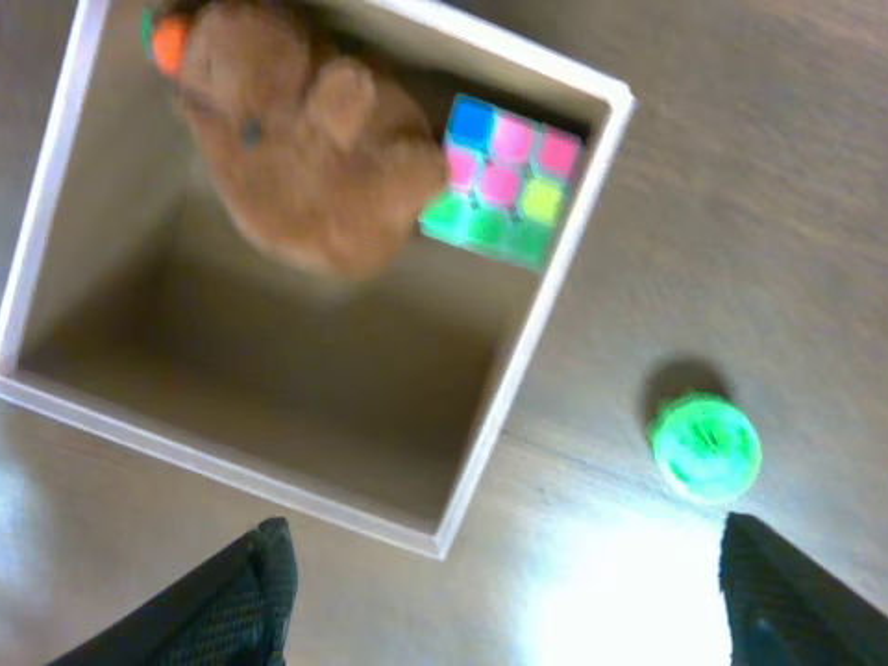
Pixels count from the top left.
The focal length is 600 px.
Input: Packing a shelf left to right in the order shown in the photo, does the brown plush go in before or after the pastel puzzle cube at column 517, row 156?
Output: before
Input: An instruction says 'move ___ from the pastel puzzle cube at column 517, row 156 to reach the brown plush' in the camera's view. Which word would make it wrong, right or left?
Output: right
